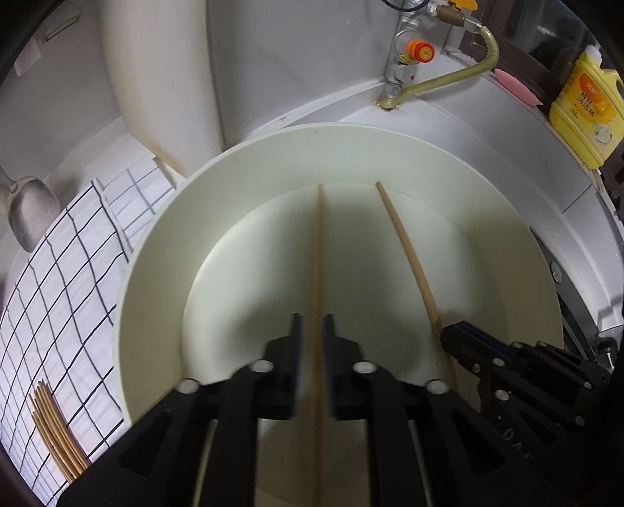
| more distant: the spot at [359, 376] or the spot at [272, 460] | the spot at [272, 460] |
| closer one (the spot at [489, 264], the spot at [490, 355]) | the spot at [490, 355] |
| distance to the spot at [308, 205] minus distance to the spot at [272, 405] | 12 cm |
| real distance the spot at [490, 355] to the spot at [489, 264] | 12 cm |
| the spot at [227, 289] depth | 15 cm |
